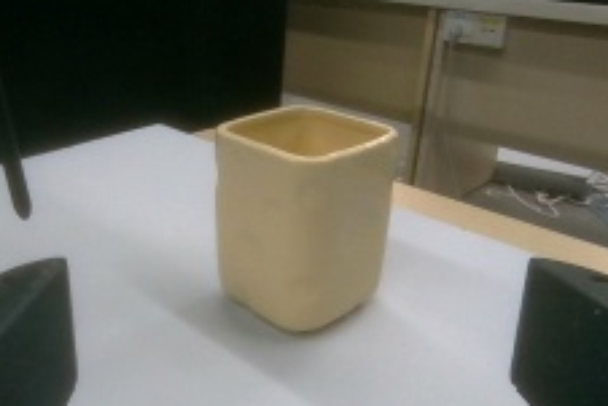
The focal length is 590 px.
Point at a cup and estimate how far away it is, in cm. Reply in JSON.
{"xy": [313, 189], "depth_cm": 29.2}
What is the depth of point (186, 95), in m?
1.176
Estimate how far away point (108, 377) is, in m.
0.310
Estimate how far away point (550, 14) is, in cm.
138.4
